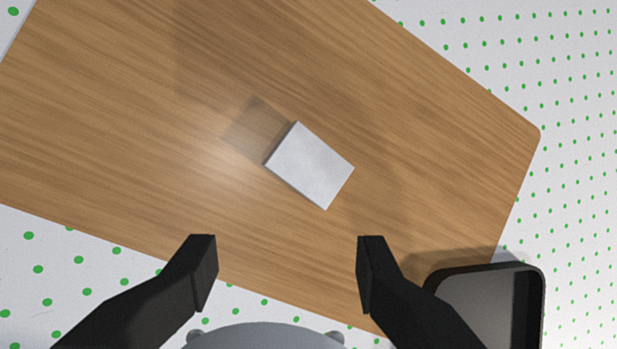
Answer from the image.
At what distance from the camera does the box at <308, 165> appear (centimetres)? Digits only.
31.7
At what distance from the camera does pixel <508, 59> appear (centimetres)? Digits only.
41.6
At what distance from the camera does pixel <375, 343> appear (centimetres)? Digits only.
37.9
At what distance from the camera does pixel <126, 106> appear (centimetres)? Digits only.
28.3
At what distance from the camera does pixel <12, 78> appear (centimetres)? Digits only.
25.7
